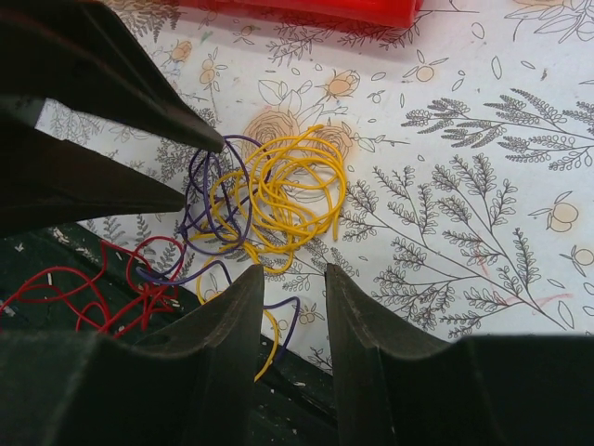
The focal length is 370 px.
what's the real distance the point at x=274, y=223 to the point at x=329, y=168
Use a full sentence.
A straight line from the point at x=274, y=223 to the point at x=329, y=168 would be 4.5 cm long.
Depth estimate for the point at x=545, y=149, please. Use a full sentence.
The distance from the camera to the point at x=545, y=149 is 16.8 cm.
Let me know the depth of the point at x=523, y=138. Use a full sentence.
Along the camera's viewing axis, the point at x=523, y=138 is 17.2 cm out.
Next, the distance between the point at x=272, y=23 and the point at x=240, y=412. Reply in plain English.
Straight-line distance, the point at x=272, y=23 to the point at x=240, y=412: 24.3 cm.
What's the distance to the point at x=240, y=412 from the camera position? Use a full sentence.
Measured from the camera, the point at x=240, y=412 is 9.1 cm away.
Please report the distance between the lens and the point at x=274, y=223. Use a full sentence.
From where the picture was taken, the point at x=274, y=223 is about 20.7 cm away.
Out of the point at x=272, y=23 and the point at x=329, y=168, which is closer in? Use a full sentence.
Weighing the point at x=272, y=23 against the point at x=329, y=168 for camera distance, the nearer is the point at x=329, y=168.
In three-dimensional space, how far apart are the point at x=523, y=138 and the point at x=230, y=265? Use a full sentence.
Going straight from the point at x=523, y=138 to the point at x=230, y=265 covers 17.0 cm.
